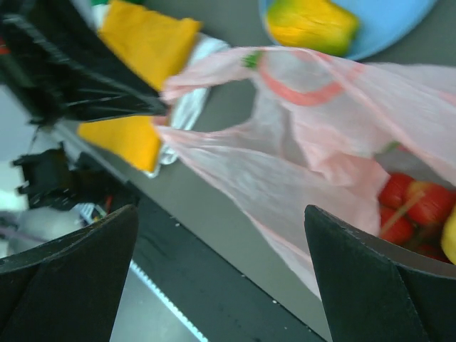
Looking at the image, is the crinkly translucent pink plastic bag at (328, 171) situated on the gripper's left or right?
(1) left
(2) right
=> (2) right
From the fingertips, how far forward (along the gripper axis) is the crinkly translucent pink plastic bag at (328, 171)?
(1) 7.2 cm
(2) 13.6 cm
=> (1) 7.2 cm
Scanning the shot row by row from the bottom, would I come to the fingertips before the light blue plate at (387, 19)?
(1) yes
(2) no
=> (1) yes
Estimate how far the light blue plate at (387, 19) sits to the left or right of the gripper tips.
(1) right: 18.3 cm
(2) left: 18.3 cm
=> (1) right: 18.3 cm
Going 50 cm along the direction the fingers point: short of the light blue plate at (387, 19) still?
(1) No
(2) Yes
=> (1) No
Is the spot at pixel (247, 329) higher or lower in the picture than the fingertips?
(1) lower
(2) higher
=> (1) lower
